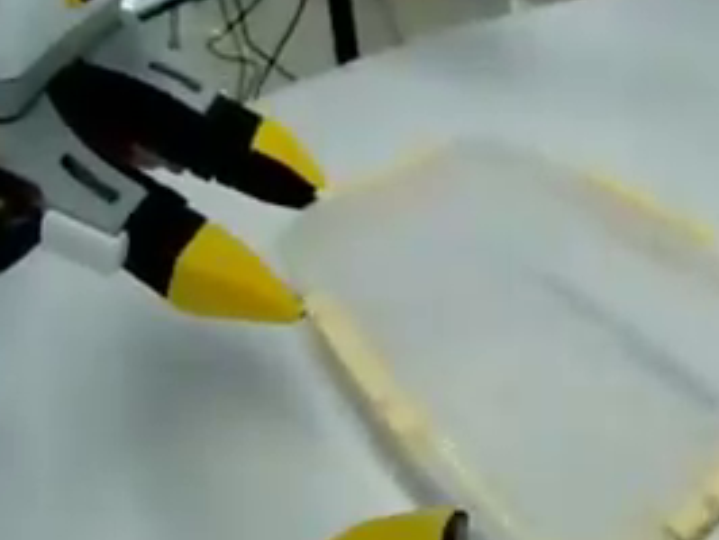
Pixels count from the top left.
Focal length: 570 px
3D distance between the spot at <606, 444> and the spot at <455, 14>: 375.5cm
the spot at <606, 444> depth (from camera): 17.8cm
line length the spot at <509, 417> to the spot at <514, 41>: 48.2cm
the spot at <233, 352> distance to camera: 27.9cm
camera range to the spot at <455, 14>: 348.1cm
